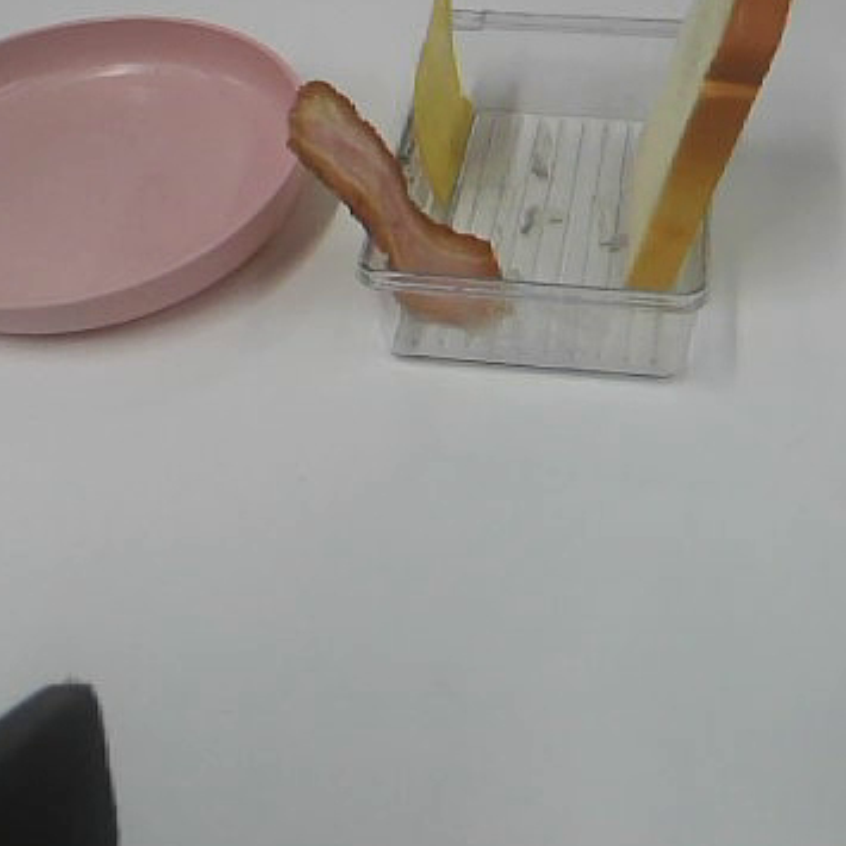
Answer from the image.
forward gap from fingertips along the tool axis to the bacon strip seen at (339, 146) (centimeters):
34.9
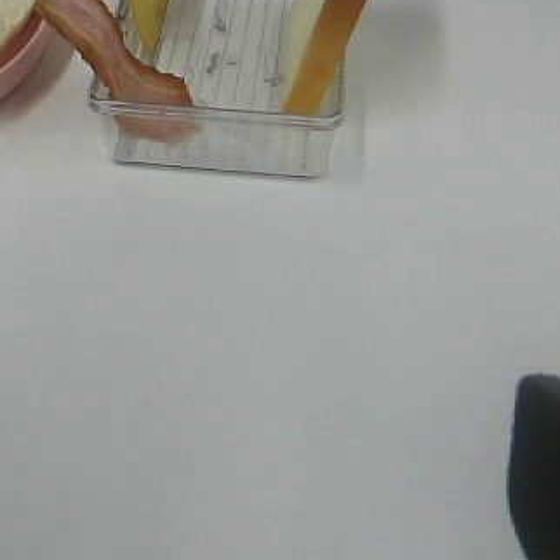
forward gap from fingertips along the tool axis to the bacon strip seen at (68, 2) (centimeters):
34.9
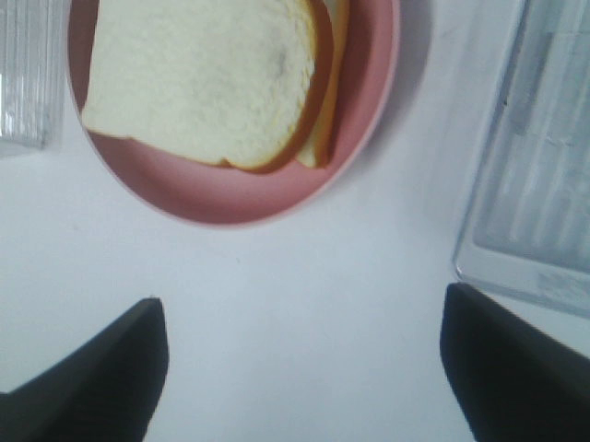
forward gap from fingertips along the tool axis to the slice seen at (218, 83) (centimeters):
13.6
